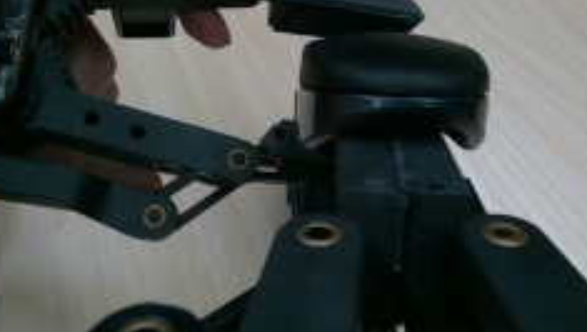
From the viewpoint of this photo, the rounded black cap at pixel (x=395, y=71) is 9.5 centimetres away.
A string stretched from the rounded black cap at pixel (x=395, y=71) to point (x=168, y=325) would measure 5.7 centimetres.
Point (x=318, y=81) and point (x=151, y=255) sit about 22.8 centimetres from each other.
The scene depth at point (x=151, y=255) is 30.5 centimetres.
